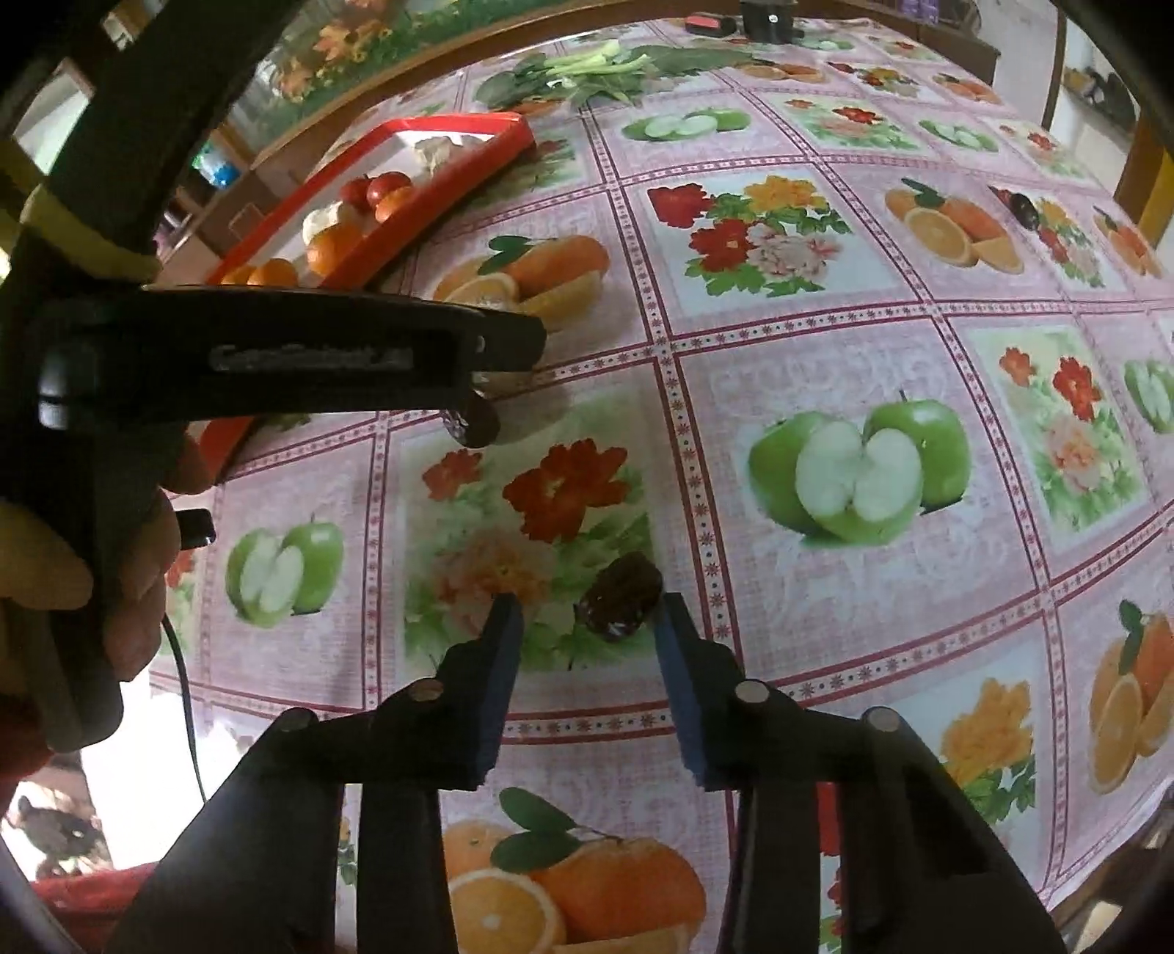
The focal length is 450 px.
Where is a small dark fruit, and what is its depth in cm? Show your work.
Pixel: (621, 597)
Opposite edges: (594, 632), (649, 560)
Apparent size = √((649 - 594)² + (632 - 560)²) = 91 px
True size ≈ 2.5 cm
Depth = focal length × true size / apparent size = 450 × 2.5 / 91 = 12.4 cm
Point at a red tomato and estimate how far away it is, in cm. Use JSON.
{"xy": [385, 183], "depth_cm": 21.7}
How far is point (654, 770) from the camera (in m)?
0.11
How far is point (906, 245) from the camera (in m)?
0.15
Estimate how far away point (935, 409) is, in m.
0.12
